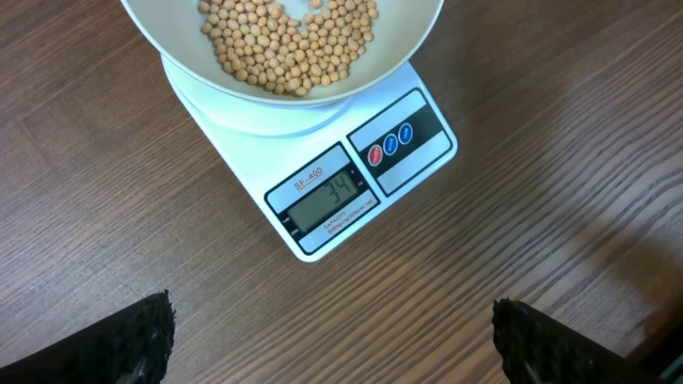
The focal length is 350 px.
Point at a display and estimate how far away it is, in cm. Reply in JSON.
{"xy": [337, 191], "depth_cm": 25.1}
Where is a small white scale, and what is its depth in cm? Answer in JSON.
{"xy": [328, 160], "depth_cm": 24.8}
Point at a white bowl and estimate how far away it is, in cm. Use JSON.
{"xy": [169, 19], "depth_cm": 19.0}
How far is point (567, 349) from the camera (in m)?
0.07
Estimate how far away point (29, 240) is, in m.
0.24
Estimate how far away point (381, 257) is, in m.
0.27
